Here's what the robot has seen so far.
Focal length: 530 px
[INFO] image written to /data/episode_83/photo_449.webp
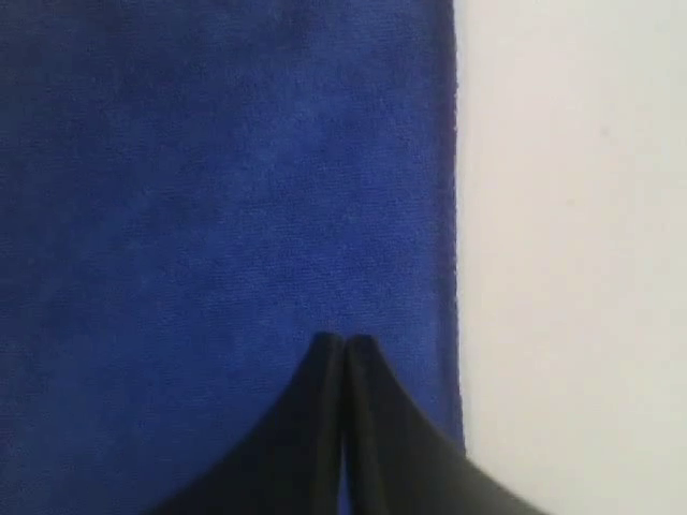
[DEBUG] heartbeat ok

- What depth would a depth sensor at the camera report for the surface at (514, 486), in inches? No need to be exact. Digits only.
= 7
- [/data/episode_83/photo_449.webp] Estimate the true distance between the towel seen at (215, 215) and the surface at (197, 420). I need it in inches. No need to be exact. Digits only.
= 3
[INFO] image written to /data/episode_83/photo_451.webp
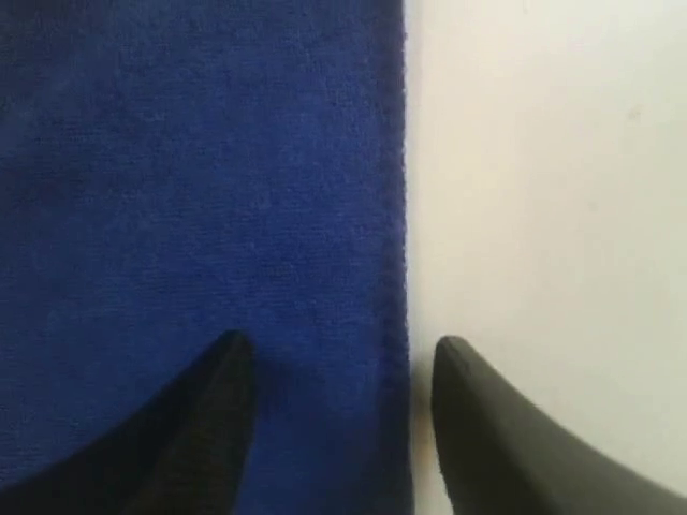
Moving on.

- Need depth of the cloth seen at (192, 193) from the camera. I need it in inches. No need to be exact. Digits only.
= 5
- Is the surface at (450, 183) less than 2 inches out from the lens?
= no
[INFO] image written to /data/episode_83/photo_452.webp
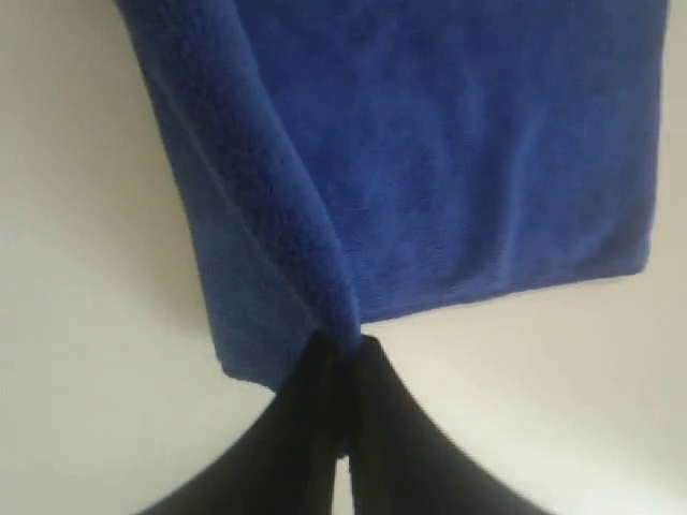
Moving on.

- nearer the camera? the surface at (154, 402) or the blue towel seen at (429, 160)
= surface at (154, 402)
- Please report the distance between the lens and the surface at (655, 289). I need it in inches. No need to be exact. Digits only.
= 13
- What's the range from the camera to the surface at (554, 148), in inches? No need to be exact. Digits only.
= 10
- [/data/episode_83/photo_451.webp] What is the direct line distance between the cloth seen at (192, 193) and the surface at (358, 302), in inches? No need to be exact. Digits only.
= 2
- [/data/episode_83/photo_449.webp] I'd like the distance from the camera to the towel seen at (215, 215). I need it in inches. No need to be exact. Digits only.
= 7
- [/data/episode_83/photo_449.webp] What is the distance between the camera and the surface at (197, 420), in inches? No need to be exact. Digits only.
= 7
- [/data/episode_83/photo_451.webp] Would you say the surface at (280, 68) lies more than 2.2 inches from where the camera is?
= yes
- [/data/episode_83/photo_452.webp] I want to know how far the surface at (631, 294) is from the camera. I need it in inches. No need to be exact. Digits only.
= 12
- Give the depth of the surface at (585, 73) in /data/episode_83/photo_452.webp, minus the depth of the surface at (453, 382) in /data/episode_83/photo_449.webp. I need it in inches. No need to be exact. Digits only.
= 3
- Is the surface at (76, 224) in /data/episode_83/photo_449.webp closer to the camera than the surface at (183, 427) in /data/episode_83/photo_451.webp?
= no
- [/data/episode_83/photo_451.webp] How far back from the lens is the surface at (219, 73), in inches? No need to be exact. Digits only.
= 5
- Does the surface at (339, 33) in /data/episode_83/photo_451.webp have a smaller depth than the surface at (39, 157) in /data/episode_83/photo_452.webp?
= yes
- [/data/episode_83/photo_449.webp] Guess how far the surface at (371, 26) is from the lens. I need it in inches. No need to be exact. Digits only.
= 6
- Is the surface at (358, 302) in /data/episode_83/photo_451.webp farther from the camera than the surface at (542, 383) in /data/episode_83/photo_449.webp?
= no
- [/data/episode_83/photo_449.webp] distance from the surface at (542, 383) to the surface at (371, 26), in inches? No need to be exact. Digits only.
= 5
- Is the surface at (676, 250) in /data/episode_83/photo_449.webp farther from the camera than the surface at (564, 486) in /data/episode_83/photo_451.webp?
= yes
